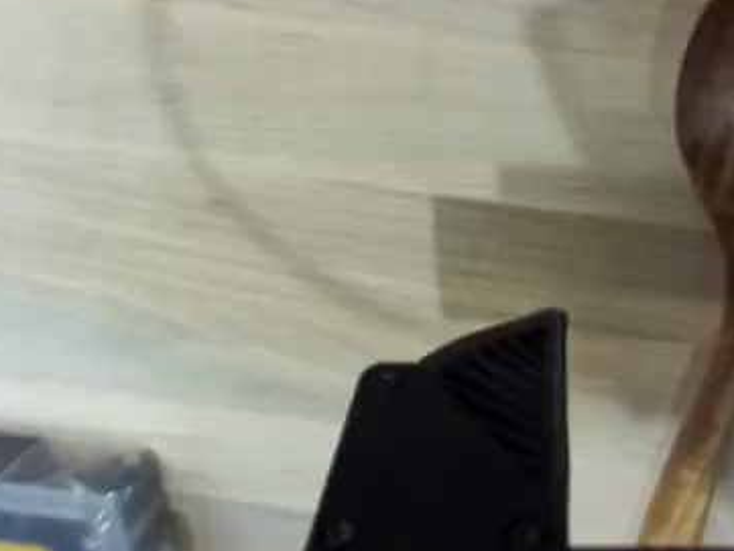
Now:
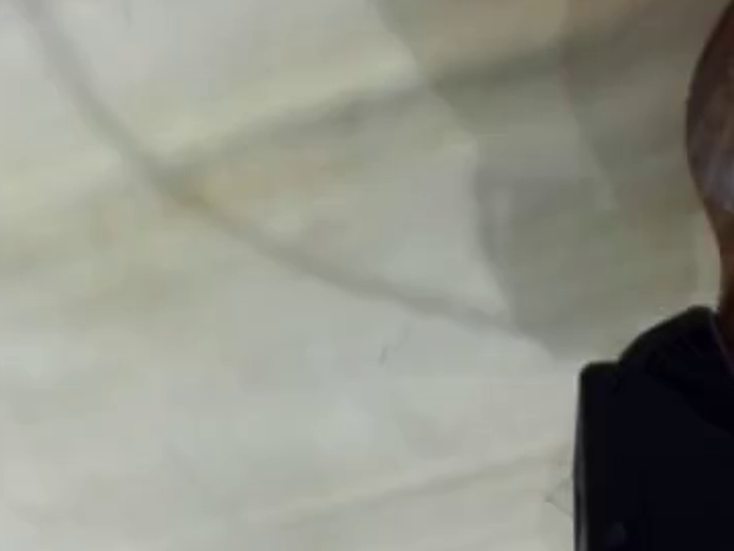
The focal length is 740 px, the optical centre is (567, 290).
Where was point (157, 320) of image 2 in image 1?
out of view
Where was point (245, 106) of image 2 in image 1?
out of view
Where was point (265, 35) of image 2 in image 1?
out of view
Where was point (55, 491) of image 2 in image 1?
[232, 42]
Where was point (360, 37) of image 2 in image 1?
out of view
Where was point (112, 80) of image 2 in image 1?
out of view
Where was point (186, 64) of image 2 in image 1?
out of view
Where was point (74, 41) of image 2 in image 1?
out of view
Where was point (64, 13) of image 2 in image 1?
out of view
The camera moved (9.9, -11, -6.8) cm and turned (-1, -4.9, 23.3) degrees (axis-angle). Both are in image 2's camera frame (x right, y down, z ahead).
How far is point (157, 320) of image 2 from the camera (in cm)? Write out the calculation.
Same point in image 1: out of view, so can't triangulate
Estimated depth ≈ 24.6 cm
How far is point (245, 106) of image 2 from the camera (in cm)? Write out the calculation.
Same point in image 1: out of view, so can't triangulate
Estimated depth ≈ 21.0 cm
